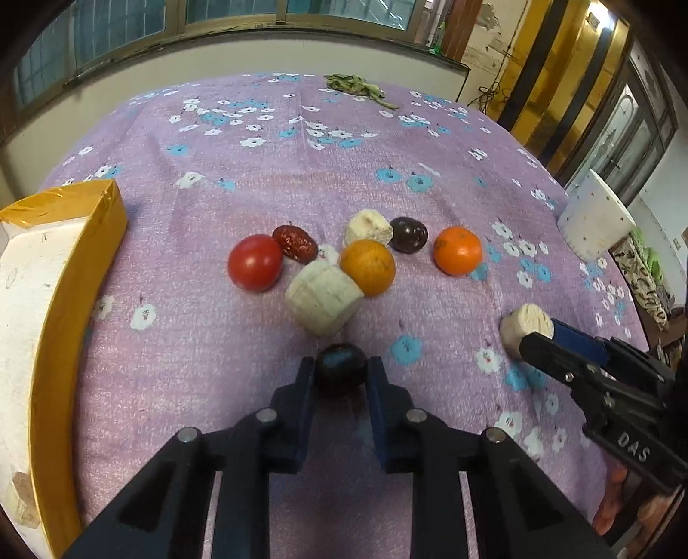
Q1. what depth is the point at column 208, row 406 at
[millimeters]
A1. Close to 108 mm.

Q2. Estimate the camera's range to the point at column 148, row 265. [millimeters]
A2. Approximately 140 mm.

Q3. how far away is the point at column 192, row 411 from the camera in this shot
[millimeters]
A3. Roughly 105 mm from the viewpoint.

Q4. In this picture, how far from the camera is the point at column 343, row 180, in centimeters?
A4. I'd say 20.6 cm.

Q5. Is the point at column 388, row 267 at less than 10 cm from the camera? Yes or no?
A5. No

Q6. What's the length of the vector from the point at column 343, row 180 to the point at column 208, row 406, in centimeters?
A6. It comes to 19.1 cm.

